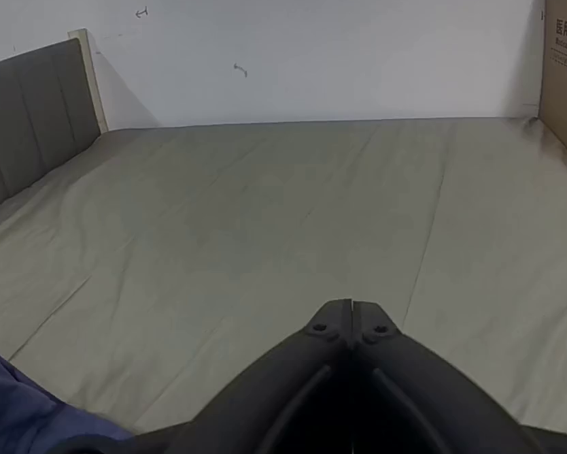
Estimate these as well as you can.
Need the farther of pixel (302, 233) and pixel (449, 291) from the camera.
Pixel (302, 233)
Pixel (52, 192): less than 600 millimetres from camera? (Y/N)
N
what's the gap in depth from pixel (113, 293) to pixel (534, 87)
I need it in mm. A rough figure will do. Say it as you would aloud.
Three hundred fifty millimetres
